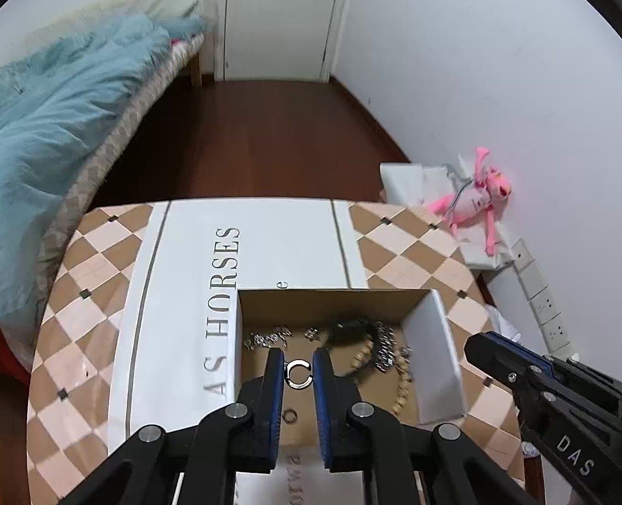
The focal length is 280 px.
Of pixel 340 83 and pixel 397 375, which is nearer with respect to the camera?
pixel 397 375

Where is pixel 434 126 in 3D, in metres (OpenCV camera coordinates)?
(0.526, -0.546, 1.036)

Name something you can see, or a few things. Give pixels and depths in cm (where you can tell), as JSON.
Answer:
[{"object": "table", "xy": [78, 319], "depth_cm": 22.5}, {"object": "small ring", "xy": [290, 414]}, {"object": "black bracelet", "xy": [352, 330]}, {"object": "silver open ring", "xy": [299, 374]}, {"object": "beaded necklace", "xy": [402, 390]}, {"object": "open cardboard box", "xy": [439, 351], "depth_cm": 21.8}]

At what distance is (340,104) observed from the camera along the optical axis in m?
1.793

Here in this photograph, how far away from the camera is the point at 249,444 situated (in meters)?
0.058

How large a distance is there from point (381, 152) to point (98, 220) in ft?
4.582

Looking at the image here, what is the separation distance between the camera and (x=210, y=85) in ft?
5.895

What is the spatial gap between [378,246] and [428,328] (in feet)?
0.470

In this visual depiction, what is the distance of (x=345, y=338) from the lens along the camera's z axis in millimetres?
259

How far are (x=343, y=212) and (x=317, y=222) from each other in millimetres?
45

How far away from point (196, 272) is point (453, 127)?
1.065 metres

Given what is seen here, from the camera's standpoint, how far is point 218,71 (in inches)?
71.23

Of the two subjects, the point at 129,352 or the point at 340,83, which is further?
the point at 340,83

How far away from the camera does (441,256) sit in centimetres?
36.8

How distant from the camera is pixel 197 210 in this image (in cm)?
34.7

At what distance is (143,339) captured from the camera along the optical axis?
0.232m

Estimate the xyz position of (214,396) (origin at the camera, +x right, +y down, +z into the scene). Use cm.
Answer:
(-8.4, 12.5, 21.4)

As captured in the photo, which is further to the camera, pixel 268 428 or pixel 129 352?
pixel 129 352
